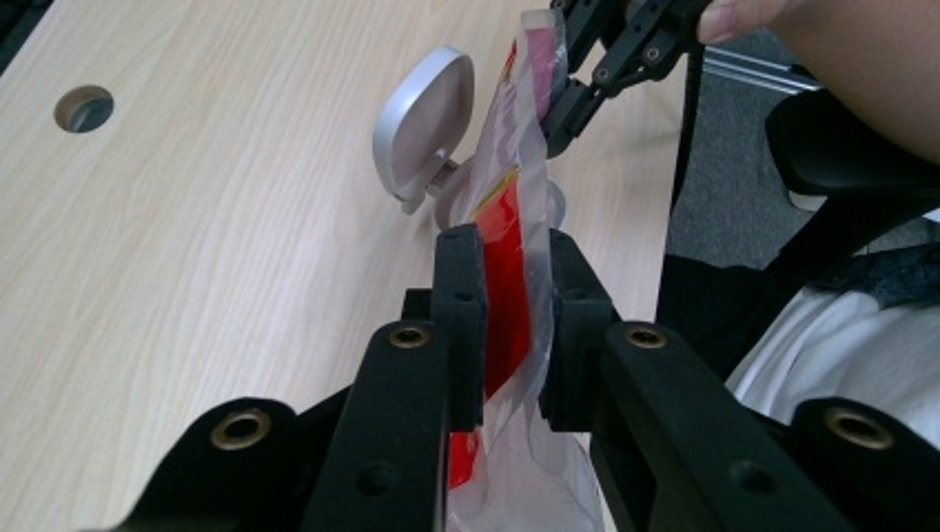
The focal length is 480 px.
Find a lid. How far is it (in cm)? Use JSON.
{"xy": [422, 123], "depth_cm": 23.7}
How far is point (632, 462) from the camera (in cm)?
7.5
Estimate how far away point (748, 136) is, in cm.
114.7
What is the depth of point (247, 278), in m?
0.373
